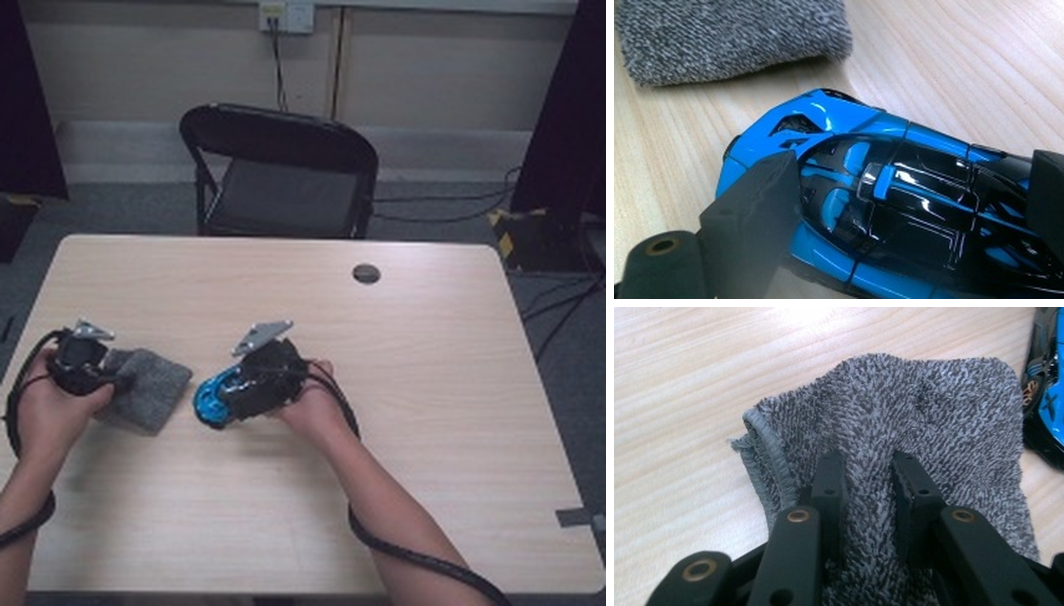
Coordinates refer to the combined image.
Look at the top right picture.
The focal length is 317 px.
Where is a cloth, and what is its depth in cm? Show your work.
Location: (723, 22)
Edge pixels: (617, 32), (851, 32)
Size in the image = 851 − 617 = 234 px
True size ≈ 10.5 cm
Distance = focal length × true size ÷ size in the image = 317 × 10.5 ÷ 234 = 14.2 cm
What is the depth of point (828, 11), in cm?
13.5
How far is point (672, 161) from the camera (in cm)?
13.3
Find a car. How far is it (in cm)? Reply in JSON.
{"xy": [854, 124], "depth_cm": 11.9}
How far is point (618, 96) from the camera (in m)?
0.15
